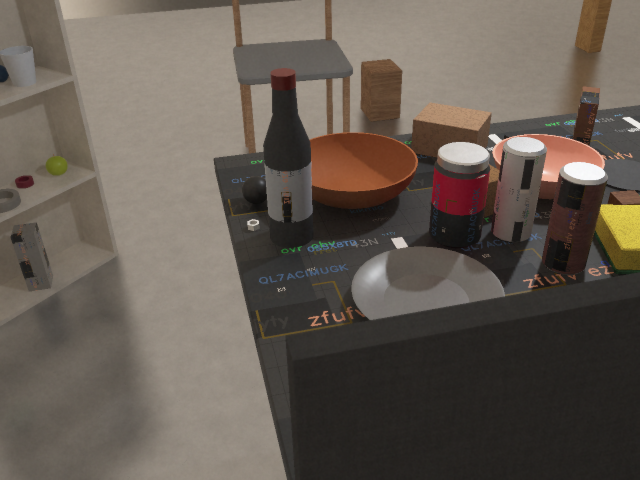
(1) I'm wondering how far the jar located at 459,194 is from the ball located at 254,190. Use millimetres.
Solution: 300
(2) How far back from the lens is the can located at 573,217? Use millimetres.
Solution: 760
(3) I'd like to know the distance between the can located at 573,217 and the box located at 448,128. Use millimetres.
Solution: 340
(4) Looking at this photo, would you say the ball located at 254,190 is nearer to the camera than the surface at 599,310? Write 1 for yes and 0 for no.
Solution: 0
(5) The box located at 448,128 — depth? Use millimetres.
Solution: 1050
